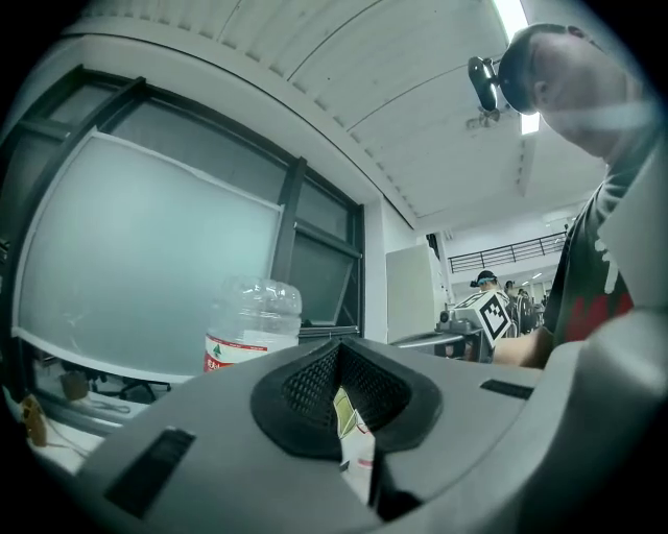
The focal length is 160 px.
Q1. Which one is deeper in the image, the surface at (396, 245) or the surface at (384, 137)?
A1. The surface at (396, 245).

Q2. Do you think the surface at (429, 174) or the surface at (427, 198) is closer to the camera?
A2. The surface at (429, 174).

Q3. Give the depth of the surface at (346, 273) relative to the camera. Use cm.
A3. 160 cm.

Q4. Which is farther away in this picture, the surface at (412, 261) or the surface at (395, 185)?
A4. The surface at (395, 185).

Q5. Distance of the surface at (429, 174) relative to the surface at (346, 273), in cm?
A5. 155 cm.

